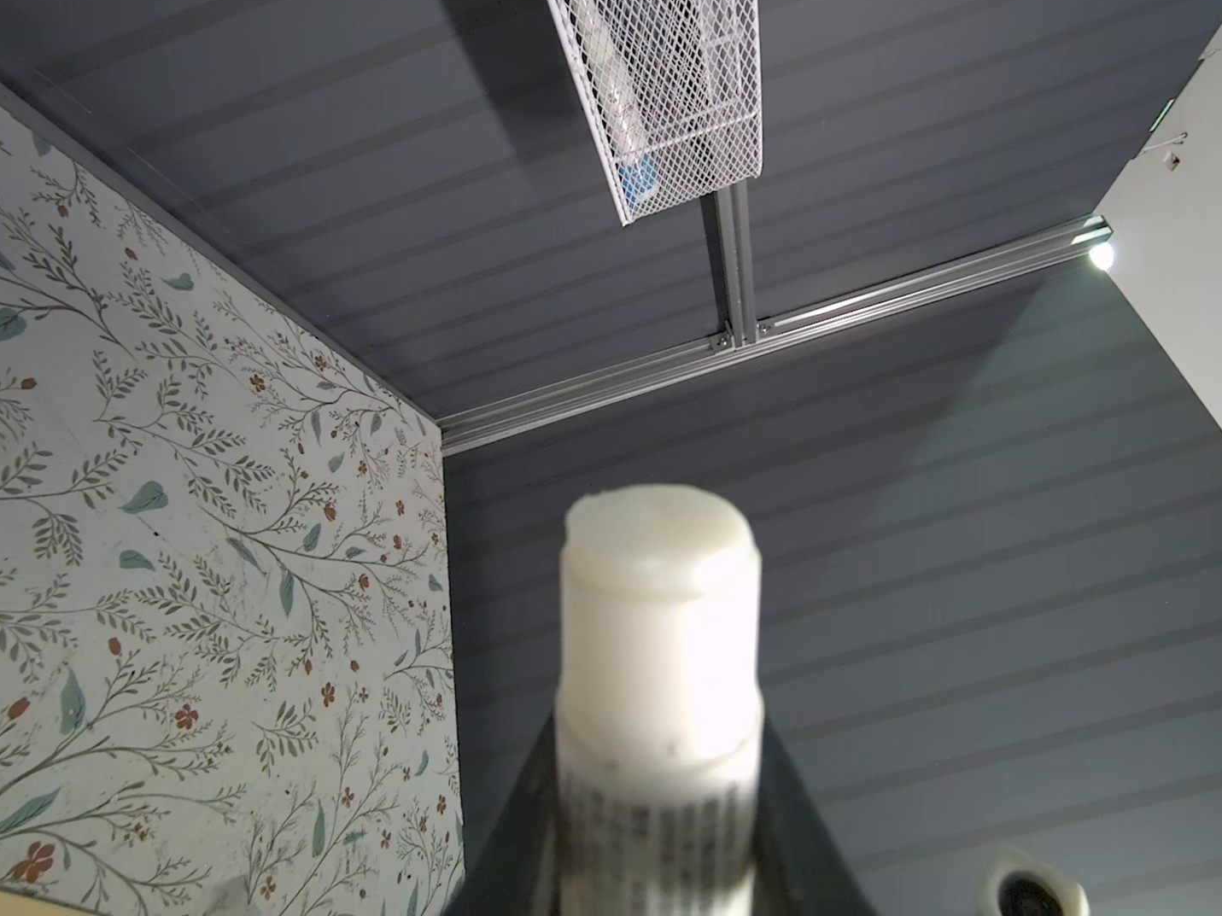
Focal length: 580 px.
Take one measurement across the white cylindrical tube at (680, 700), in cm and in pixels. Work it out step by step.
Real size ~ 2.5 cm
Endpoints: (557, 700), (761, 700)
Apparent size = 761 - 557 = 204 px
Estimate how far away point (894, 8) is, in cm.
46.2
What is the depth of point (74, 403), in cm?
35.2
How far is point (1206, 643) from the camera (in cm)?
57.5
